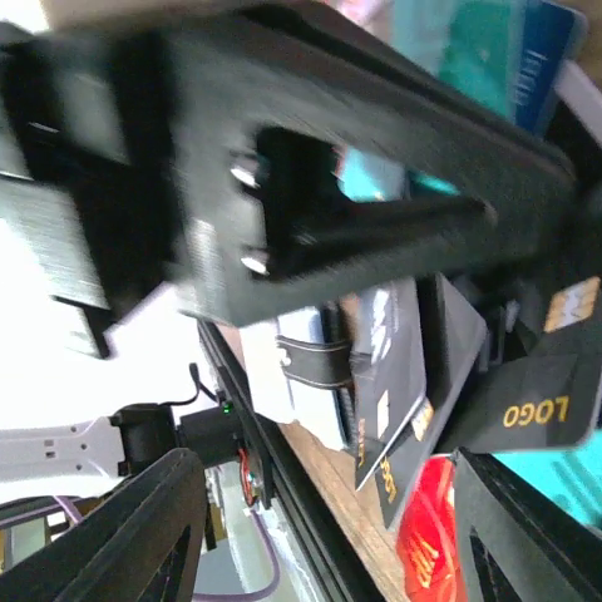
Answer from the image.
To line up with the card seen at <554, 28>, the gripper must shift right.
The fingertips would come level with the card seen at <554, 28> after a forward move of 2 in.
